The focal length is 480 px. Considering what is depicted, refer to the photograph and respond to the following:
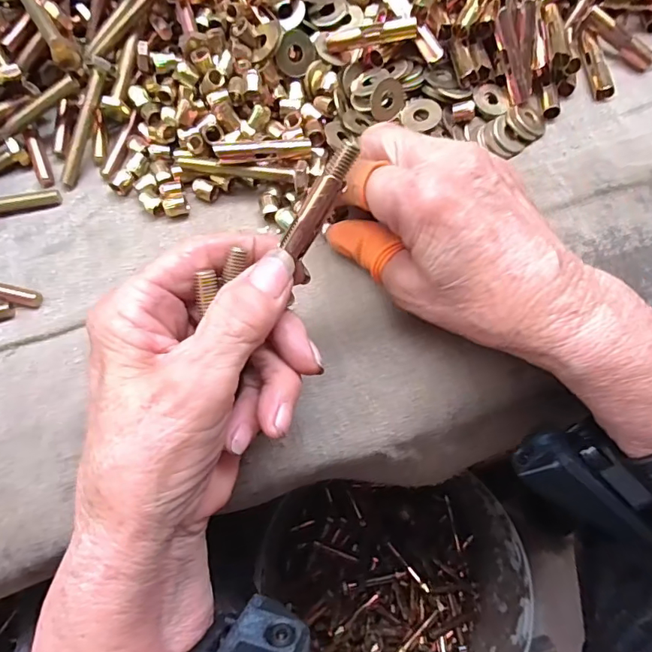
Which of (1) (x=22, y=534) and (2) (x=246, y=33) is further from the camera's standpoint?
(2) (x=246, y=33)

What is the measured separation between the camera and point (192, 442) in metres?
0.143

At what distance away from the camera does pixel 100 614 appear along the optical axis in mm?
148

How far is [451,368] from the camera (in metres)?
0.220

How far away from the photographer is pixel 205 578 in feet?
0.620

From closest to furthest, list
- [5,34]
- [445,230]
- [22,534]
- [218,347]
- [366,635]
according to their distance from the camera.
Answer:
[218,347], [445,230], [22,534], [5,34], [366,635]

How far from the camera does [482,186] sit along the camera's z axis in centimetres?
17.9

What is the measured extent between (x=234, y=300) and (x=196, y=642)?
133 millimetres

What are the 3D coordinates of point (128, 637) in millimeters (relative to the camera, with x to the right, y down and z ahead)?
(-64, 100, 154)

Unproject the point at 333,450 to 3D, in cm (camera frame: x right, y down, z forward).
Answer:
(0.3, 5.5, 21.2)

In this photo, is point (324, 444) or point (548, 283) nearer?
point (548, 283)

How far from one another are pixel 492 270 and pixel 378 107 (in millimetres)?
130

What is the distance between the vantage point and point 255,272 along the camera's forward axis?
16.5 centimetres

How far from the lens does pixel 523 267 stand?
175mm

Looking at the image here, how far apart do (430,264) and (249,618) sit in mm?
149

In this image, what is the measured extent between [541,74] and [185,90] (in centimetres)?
19.6

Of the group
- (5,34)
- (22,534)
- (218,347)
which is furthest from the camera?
(5,34)

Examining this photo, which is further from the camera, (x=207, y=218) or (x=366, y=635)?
(x=366, y=635)

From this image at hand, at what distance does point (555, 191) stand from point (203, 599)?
0.812ft

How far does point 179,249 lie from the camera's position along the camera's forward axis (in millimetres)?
167

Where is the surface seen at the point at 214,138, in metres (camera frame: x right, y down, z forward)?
(-0.056, -0.094, 0.240)

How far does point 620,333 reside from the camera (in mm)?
175

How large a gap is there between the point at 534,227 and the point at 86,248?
0.208m
